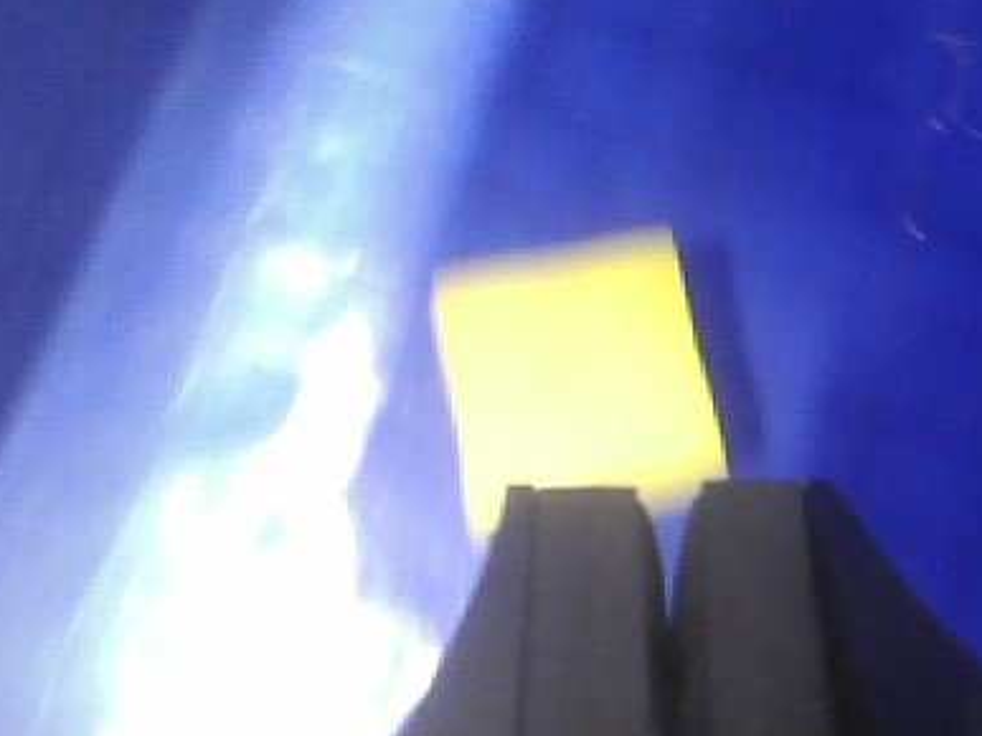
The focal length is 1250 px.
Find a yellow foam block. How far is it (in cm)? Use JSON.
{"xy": [579, 387], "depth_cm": 30.6}
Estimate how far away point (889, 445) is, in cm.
36.5
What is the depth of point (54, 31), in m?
0.34
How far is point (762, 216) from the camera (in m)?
0.39
